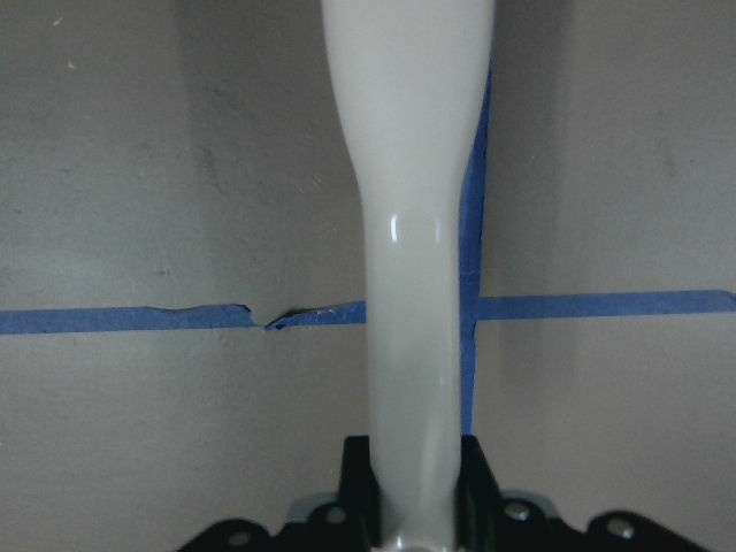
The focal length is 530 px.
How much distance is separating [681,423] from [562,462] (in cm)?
5.3

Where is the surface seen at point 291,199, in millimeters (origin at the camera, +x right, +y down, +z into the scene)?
(-28, -28, 191)

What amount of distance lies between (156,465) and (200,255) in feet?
0.327

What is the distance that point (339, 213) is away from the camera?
0.193 metres

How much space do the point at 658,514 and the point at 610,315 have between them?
4.38 inches

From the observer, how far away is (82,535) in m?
0.243

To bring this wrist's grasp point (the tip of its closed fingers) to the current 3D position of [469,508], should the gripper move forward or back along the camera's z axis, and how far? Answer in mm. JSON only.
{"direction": "back", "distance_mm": 31}

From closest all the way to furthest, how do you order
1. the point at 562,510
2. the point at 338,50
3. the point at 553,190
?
the point at 338,50 < the point at 553,190 < the point at 562,510

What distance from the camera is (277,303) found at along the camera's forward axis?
0.673ft

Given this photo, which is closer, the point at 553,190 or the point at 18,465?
the point at 553,190

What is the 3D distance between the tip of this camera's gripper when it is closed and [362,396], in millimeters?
63

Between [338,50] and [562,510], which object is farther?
[562,510]

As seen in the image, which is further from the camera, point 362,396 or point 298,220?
point 362,396

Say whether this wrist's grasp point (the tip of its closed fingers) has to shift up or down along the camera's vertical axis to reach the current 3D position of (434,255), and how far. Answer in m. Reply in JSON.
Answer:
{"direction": "up", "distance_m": 0.063}

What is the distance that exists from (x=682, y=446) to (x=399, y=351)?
179mm

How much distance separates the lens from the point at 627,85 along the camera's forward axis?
180 mm

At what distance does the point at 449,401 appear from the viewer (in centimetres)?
13.1

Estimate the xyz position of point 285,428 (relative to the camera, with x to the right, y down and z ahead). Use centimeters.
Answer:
(-3.5, 6.4, 22.6)

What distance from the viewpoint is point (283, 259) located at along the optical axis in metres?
0.199

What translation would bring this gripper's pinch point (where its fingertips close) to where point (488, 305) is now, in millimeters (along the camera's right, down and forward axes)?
(34, -47, 48)

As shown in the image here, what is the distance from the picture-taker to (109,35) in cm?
17.0

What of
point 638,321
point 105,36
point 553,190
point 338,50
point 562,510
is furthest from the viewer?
point 562,510

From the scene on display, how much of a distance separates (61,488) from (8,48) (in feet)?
0.586

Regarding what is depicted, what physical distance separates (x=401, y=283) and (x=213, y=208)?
0.094 metres

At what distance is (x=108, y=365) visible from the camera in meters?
0.212

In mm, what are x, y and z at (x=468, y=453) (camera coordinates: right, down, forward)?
(27, 48, 145)

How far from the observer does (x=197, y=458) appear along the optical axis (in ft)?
0.754
